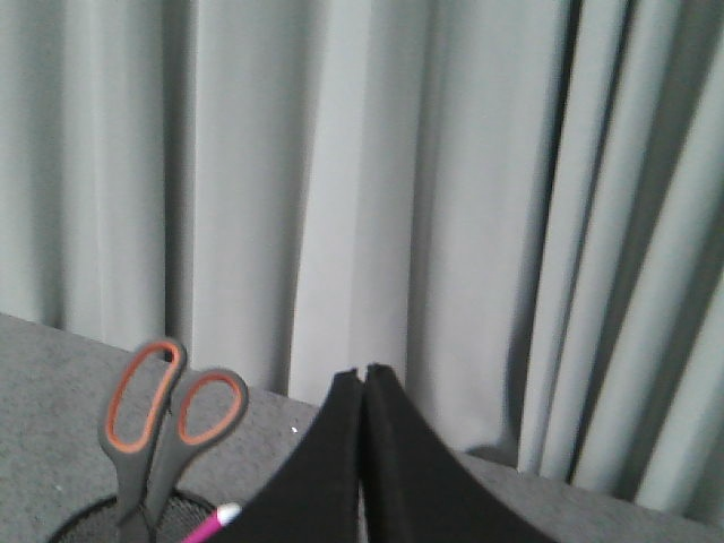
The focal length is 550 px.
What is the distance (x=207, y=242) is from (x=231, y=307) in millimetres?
76

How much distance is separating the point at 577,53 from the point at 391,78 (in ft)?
0.478

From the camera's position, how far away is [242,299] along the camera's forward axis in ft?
1.938

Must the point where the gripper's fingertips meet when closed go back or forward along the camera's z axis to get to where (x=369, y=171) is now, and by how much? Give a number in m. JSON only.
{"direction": "forward", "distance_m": 0.367}

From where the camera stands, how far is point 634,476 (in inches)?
20.91

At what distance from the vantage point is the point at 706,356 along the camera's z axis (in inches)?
18.13

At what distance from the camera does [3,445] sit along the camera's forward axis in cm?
46.8

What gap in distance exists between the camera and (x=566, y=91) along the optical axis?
0.451m

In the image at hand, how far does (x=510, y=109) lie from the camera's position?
0.469 meters

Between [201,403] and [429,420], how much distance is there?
0.238 metres

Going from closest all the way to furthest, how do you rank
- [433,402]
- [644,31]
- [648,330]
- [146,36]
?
[644,31] → [648,330] → [146,36] → [433,402]

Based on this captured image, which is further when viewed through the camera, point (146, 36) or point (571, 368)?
point (146, 36)

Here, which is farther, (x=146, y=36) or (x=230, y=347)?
(x=230, y=347)

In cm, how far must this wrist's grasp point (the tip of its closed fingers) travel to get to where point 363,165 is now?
38.3

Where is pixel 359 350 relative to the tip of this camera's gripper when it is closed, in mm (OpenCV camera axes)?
(-8, 57, 427)

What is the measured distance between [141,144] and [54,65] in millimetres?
160

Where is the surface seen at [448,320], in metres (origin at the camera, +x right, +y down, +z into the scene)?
(0.083, 0.061, 0.557)

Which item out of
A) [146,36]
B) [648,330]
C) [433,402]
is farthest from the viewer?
[433,402]

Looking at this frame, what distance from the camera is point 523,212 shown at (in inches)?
18.95

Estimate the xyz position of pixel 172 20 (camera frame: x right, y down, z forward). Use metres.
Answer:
(-0.190, -0.234, 0.547)

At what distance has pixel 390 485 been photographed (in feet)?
0.235

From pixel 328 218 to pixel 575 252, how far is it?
22.1 centimetres

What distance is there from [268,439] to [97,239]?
28.4 centimetres

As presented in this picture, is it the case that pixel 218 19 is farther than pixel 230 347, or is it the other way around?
pixel 230 347

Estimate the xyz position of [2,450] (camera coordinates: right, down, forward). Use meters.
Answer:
(-0.302, 0.158, 0.463)

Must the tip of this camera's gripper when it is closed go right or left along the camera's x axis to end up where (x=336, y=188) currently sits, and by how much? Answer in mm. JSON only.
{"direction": "left", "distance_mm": 28}

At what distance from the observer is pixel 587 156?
1.444 ft
